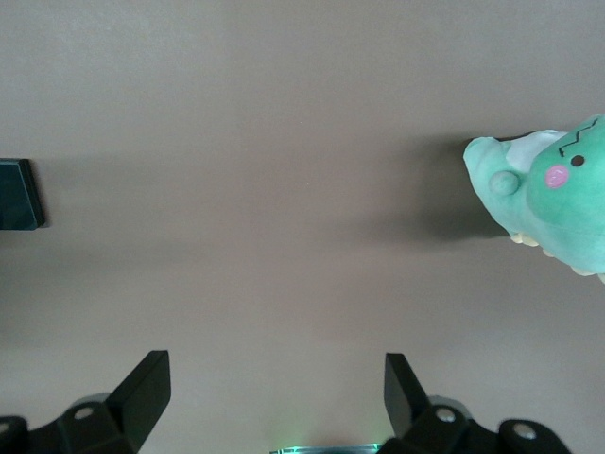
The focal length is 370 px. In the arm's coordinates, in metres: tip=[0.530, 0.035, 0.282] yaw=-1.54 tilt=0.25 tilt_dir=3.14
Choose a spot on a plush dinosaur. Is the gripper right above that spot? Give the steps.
Plush dinosaur: pixel (539, 182)
Where the gripper would land: (294, 191)
Offset right in the picture ≈ 0.201 m
Offset up in the picture ≈ 0.043 m
Picture right, in the arm's axes = (cos(yaw), sin(yaw)) = (cos(-1.54), sin(-1.54)) = (0.031, -1.000)
Picture up, in the arm's axes = (-sin(yaw), cos(yaw)) = (1.000, 0.031)
Move = offset right * picture right + offset up * picture up = 0.201 * (0.031, -1.000) + 0.043 * (1.000, 0.031) = (0.049, -0.200) m
Target = tip + move = (0.530, 0.035) + (0.049, -0.200) = (0.579, -0.165) m
Distance to move = sqrt(0.049^2 + (-0.200)^2) = 0.206 m
Lined up (within 0.02 m)? 0.206 >= 0.02, so no
